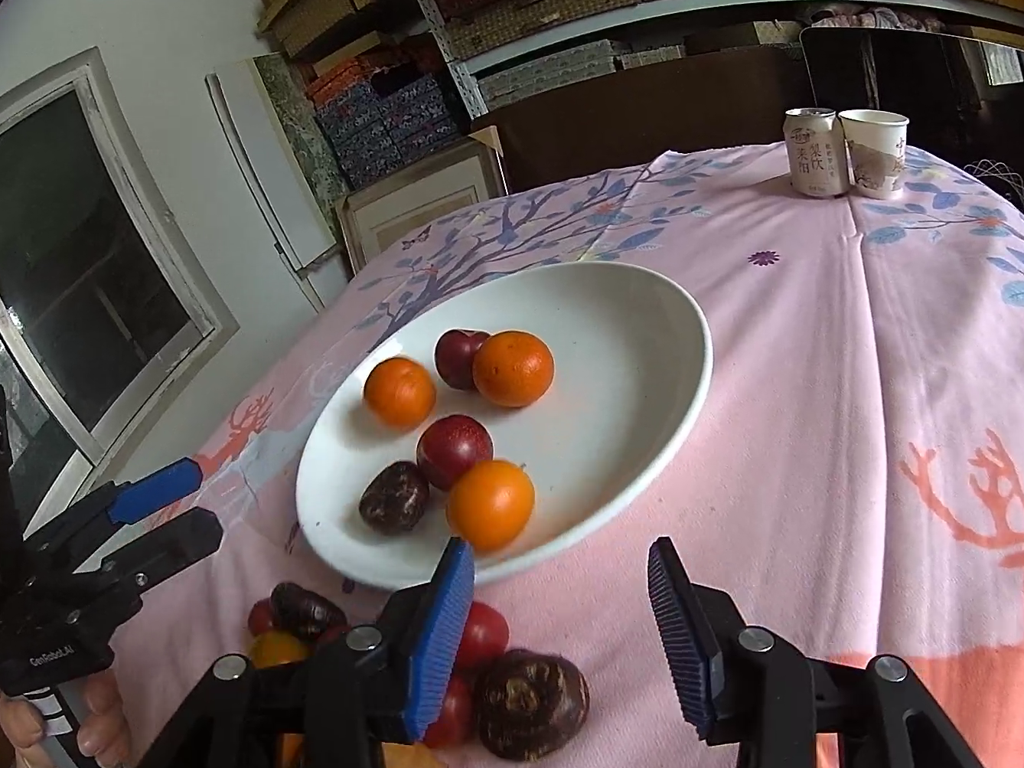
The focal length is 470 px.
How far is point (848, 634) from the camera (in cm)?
13.2
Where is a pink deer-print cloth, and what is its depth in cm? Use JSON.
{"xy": [923, 463], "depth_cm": 16.4}
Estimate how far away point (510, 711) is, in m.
0.14
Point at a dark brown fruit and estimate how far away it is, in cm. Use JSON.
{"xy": [531, 701], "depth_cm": 13.8}
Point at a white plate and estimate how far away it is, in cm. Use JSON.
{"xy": [629, 342], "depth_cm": 28.2}
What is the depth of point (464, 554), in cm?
11.1
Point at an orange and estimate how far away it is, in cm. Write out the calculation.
Pixel: (514, 367)
Edges: (473, 369), (554, 369)
Size in pixels = 554 - 473 = 81 px
True size ≈ 4.6 cm
Depth = focal length * true size / size in pixels = 470 * 4.6 / 81 = 26.7 cm
